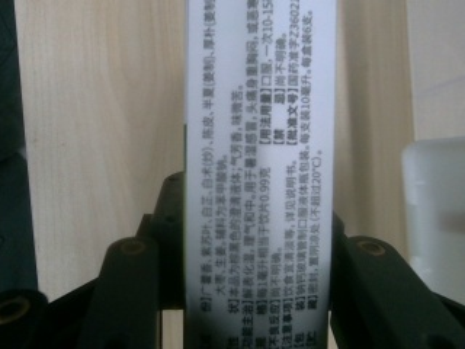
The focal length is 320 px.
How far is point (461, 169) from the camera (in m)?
0.177
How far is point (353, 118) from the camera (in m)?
0.174
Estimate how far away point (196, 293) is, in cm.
6.5
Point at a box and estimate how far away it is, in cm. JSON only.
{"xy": [259, 166], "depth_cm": 6.2}
